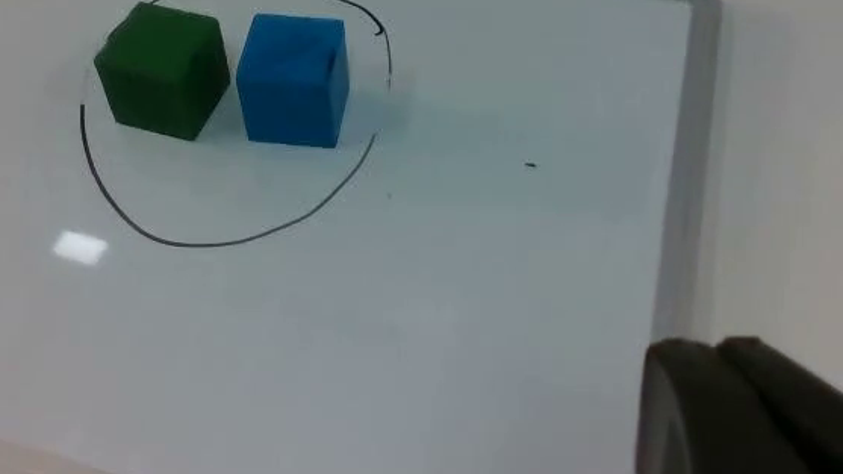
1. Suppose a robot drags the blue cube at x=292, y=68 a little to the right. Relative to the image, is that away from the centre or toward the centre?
toward the centre
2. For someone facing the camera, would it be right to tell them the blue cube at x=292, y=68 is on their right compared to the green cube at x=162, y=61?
no
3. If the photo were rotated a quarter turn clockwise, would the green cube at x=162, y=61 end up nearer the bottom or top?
top
